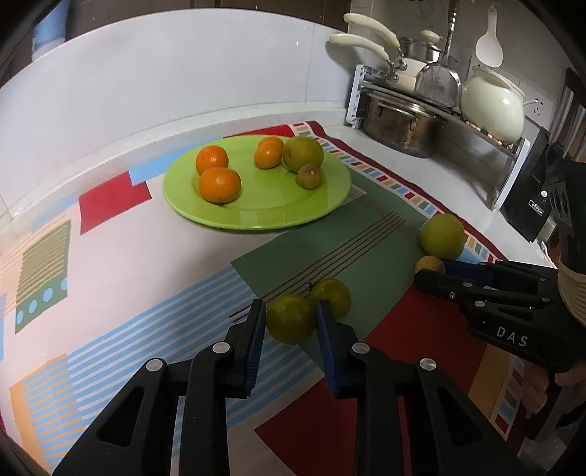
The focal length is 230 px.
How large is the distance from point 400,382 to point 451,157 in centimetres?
65.4

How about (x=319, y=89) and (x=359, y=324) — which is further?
(x=319, y=89)

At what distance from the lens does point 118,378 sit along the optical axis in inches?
3.83

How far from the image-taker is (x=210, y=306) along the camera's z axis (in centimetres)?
14.7

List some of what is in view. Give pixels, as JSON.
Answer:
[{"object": "black box", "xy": [531, 205]}]

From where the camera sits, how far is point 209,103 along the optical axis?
11.22 inches

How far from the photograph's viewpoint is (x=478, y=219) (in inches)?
10.77

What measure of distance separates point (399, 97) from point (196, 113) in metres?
0.382

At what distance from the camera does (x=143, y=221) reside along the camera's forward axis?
0.654 ft

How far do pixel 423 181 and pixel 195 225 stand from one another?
35.8 cm

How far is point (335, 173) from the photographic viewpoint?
0.258 metres

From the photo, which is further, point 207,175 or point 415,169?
point 415,169

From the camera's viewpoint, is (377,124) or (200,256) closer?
(200,256)

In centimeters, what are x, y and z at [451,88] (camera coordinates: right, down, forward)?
(31.0, -30.6, 26.3)

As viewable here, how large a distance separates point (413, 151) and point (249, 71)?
1.191 ft

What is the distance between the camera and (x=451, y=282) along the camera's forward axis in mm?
127

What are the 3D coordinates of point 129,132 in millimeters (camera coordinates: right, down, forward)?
(-231, -165, 228)

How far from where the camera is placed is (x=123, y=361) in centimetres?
10.6
